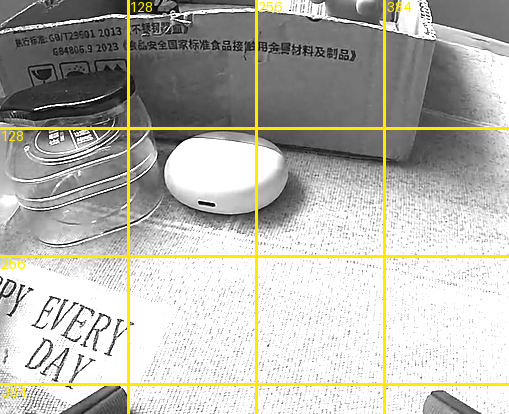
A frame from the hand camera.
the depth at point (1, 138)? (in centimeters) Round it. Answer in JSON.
{"result_cm": 20}
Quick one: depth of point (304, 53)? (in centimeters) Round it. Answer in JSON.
{"result_cm": 21}
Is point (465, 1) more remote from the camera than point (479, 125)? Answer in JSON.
{"result": true}
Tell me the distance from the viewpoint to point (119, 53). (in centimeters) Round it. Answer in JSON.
{"result_cm": 23}
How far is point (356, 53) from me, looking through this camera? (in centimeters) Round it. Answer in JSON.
{"result_cm": 21}
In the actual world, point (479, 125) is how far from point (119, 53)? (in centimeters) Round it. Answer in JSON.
{"result_cm": 23}
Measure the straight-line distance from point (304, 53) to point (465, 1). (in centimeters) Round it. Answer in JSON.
{"result_cm": 128}
